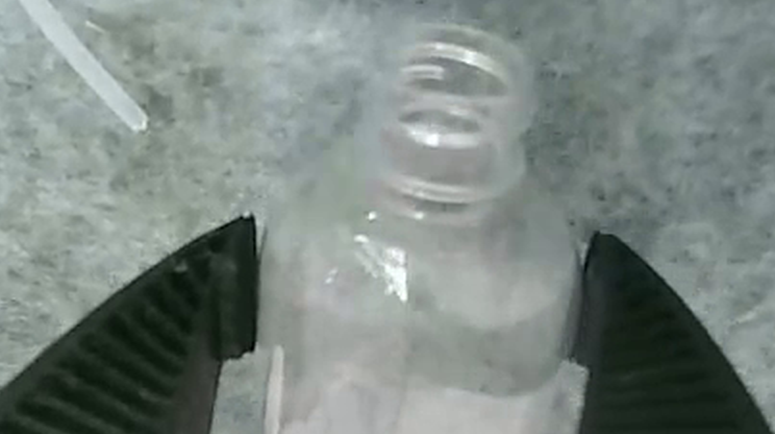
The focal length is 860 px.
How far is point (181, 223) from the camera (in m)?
0.138
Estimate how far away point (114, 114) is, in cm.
12.7
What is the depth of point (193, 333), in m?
0.107
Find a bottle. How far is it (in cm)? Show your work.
Pixel: (414, 294)
Edges: (262, 297), (570, 301)
Size in pixels = sqrt((570 - 262)^2 + (301 - 297)^2) = 308 px
Real size: about 4.2 cm
Distance = focal length * real size / size in pixels = 860 * 4.2 / 308 = 11.7 cm
